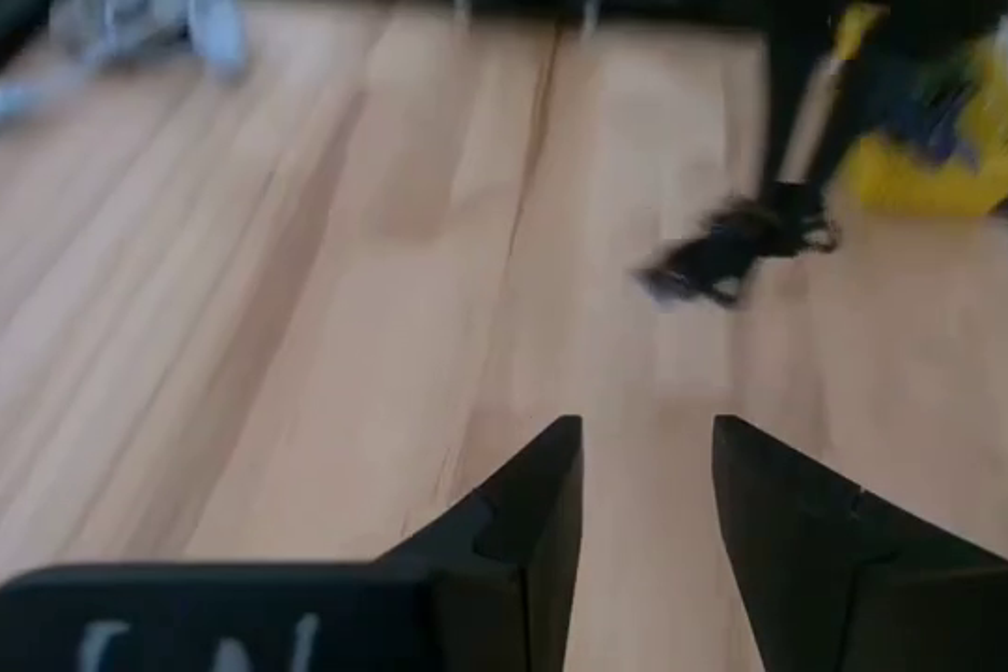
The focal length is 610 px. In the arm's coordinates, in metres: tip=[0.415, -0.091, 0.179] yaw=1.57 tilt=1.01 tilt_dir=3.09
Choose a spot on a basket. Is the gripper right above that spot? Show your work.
Basket: at (896, 185)
Where the gripper would land: (589, 650)
Error right in the image ≈ 0.195 m
Error up in the image ≈ 0.267 m
Image right, in the arm's axes = (cos(yaw), sin(yaw)) = (cos(1.57), sin(1.57)) = (0.001, 1.000)
Image up, in the arm's axes = (-sin(yaw), cos(yaw)) = (-1.000, 0.001)
Move = error right × image right + error up × image up = 0.195 × (0.001, 1.000) + 0.267 × (-1.000, 0.001) = (-0.267, 0.195) m
Target = tip + move = (0.415, -0.091) + (-0.267, 0.195) = (0.148, 0.104) m
Distance to move = √((-0.267)² + 0.195²) = 0.331 m
Lined up (within 0.02 m)? 0.331 ≥ 0.02, so no
